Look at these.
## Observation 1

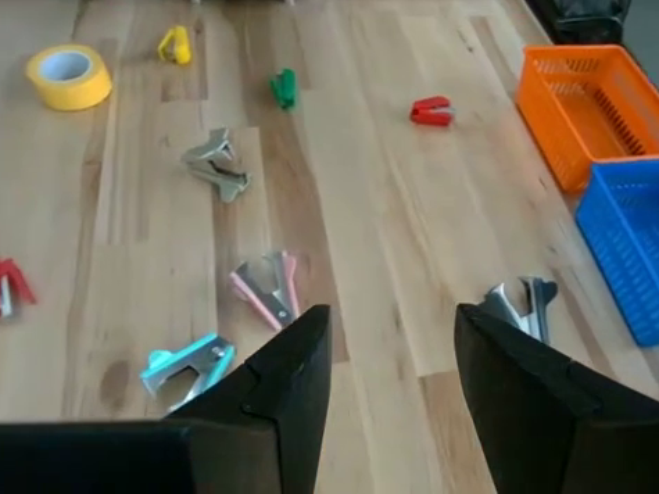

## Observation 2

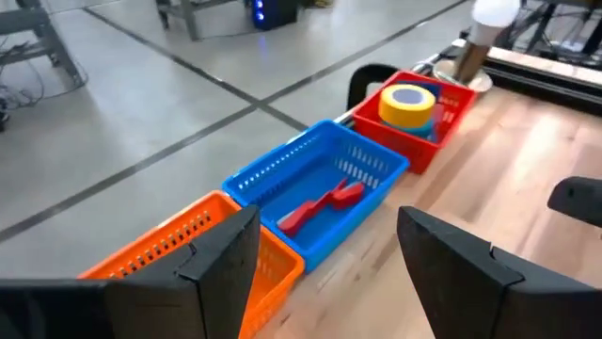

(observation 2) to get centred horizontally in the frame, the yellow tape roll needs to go left.
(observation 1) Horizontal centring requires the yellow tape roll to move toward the right.
